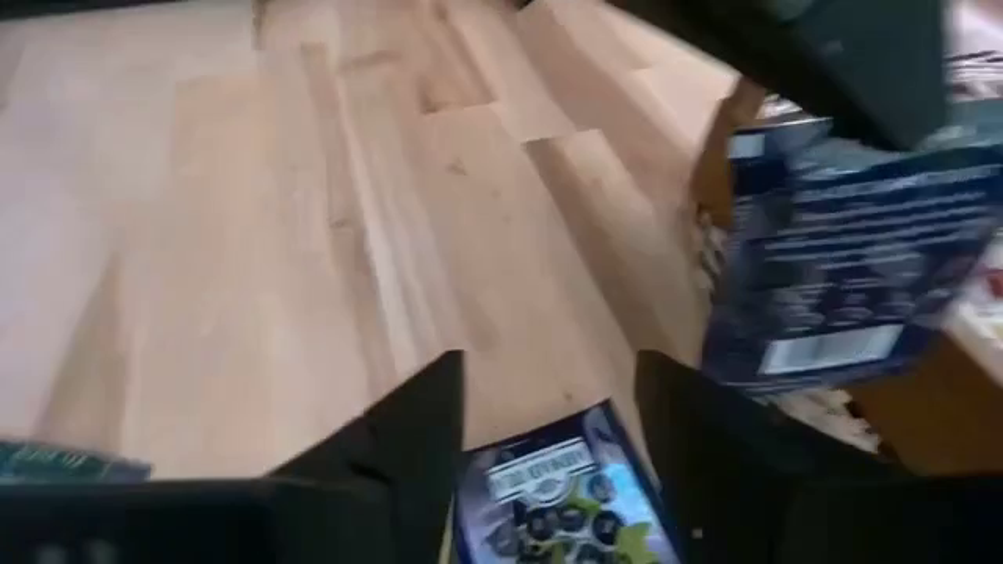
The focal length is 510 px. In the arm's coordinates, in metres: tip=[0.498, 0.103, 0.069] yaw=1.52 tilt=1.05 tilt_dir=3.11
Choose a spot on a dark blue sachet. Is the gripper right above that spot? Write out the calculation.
Dark blue sachet: at (558, 505)
Spot straight below the gripper: (555, 474)
Error right in the image: about 0.001 m
Error up in the image: about -0.010 m
Image right, in the arm's axes = (cos(yaw), sin(yaw)) = (cos(1.52), sin(1.52)) = (0.051, 0.999)
Image up, in the arm's axes = (-sin(yaw), cos(yaw)) = (-0.999, 0.051)
Move = error right * image right + error up * image up = 0.001 * (0.051, 0.999) + (-0.010) * (-0.999, 0.051) = (0.010, 0.000) m
Goal = tip + move = (0.498, 0.103) + (0.010, 0.000) = (0.508, 0.103) m
Length of the move = sqrt(0.010^2 + 0.000^2) = 0.010 m
Lined up (within 0.02 m)? 0.010 < 0.02, so yes
